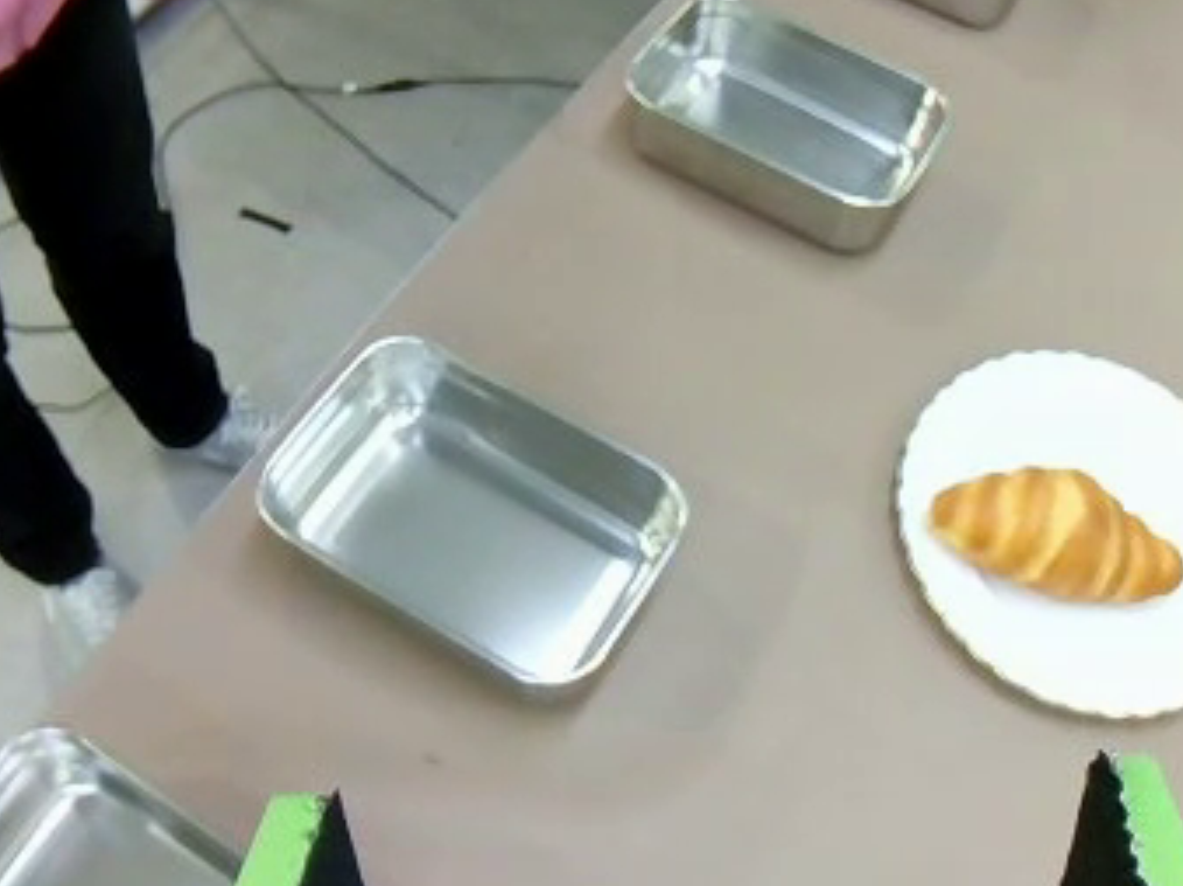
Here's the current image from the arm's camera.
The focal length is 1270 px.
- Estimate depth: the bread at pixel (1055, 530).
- Roughly 62.3 cm
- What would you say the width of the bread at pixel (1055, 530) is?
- Roughly 6.6 cm
